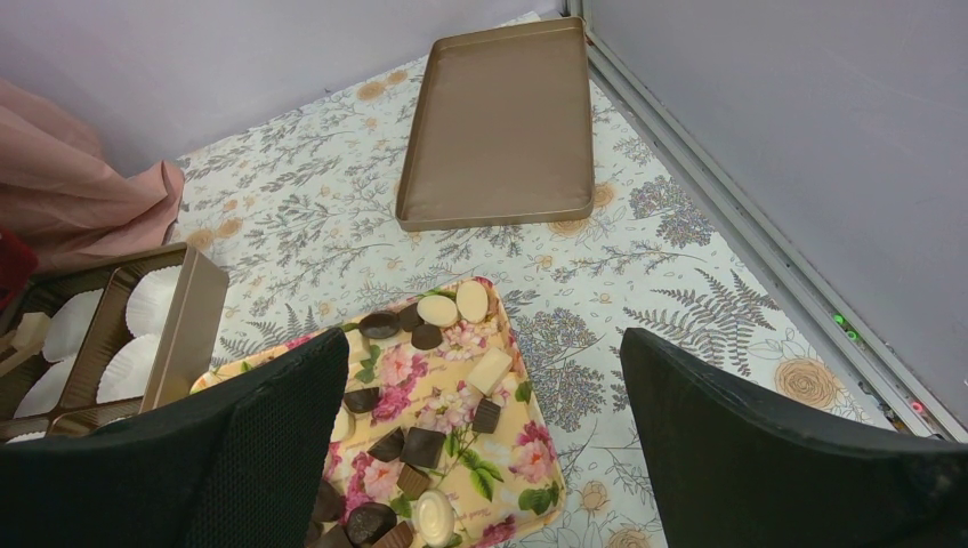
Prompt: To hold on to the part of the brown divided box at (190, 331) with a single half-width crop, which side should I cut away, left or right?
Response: Right.

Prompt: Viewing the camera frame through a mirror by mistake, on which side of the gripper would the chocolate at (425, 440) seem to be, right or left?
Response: Right.

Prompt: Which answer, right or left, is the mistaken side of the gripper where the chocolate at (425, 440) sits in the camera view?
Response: Right.

